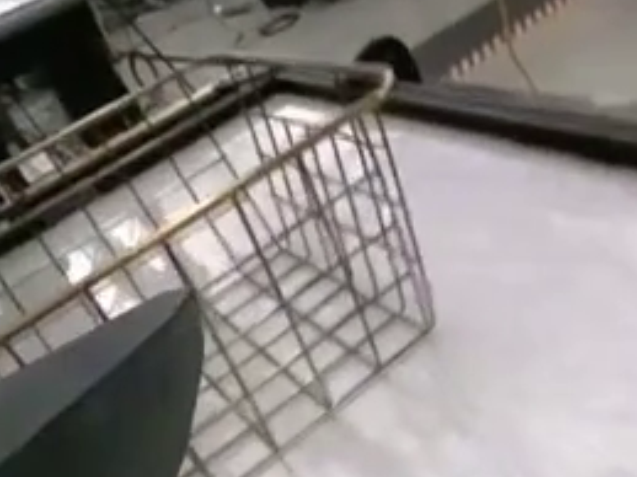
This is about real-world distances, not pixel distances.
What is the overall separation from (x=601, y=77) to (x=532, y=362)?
7.517ft

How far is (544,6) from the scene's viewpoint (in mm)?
3157

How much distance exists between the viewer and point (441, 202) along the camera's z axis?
1.535 ft

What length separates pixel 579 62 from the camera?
255.4 cm

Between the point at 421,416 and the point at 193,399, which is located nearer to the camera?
the point at 193,399

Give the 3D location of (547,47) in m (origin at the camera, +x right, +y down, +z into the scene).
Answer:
(0.828, -0.689, 2.767)

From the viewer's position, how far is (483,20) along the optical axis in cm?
325.6

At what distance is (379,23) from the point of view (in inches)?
144.43

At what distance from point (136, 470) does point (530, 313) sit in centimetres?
28.3

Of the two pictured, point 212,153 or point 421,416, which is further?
point 212,153

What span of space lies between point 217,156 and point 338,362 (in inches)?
14.61

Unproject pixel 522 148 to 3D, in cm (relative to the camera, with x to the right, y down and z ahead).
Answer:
(12.8, -5.6, 48.5)

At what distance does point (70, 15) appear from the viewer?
1036 mm

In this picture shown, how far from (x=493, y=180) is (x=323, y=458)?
0.689 ft

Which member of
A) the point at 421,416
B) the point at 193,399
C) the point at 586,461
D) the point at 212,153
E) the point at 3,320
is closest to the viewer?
the point at 193,399

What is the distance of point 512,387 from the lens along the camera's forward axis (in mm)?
313

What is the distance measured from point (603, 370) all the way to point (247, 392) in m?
0.169

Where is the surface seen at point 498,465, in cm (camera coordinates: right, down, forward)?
(6.5, 8.1, 28.3)

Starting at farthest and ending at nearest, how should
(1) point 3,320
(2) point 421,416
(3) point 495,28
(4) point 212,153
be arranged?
(3) point 495,28 > (4) point 212,153 > (1) point 3,320 > (2) point 421,416

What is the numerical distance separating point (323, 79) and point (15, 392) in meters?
0.657

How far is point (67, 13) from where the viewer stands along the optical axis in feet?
3.387

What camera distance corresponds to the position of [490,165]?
484mm

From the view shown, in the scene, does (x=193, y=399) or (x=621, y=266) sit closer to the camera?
(x=193, y=399)
